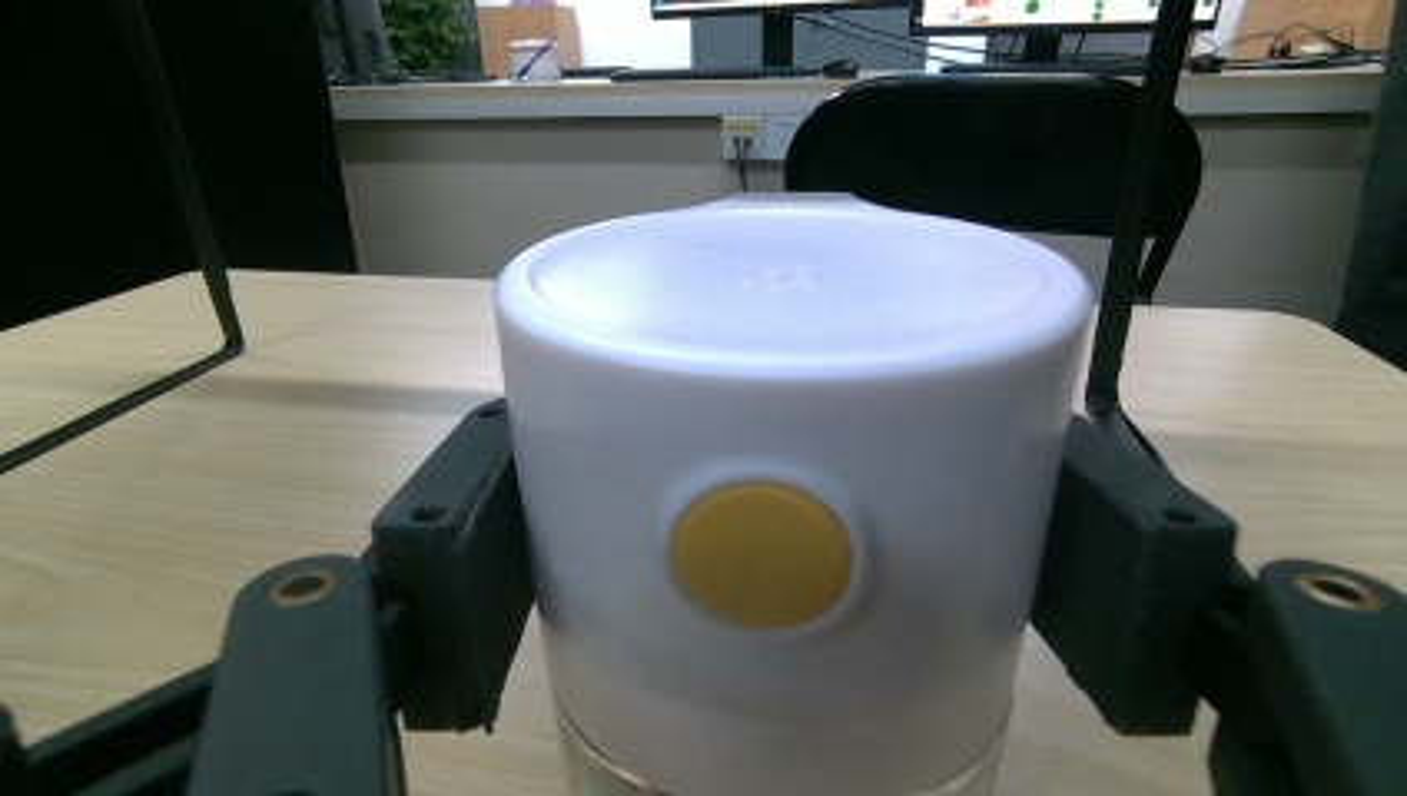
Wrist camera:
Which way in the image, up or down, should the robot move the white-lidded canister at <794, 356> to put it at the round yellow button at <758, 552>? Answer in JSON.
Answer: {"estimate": "down"}
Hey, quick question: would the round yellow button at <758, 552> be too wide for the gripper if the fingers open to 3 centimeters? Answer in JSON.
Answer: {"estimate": false}
